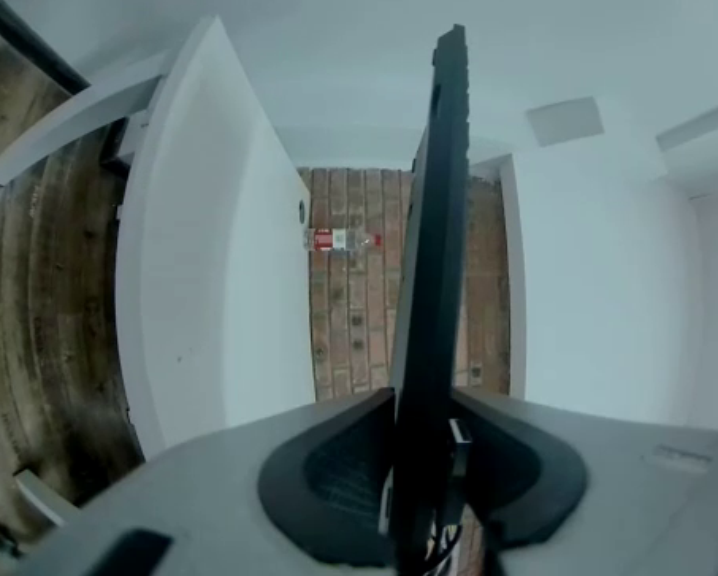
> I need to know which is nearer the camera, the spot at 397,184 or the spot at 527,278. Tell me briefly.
Looks like the spot at 527,278.
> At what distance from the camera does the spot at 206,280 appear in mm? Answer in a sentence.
The depth is 306 mm.
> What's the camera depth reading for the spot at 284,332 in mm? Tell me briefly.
About 578 mm from the camera.
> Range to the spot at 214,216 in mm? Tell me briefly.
Close to 315 mm.
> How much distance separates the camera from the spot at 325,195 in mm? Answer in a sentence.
The depth is 794 mm.
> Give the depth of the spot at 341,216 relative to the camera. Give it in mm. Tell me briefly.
794 mm.
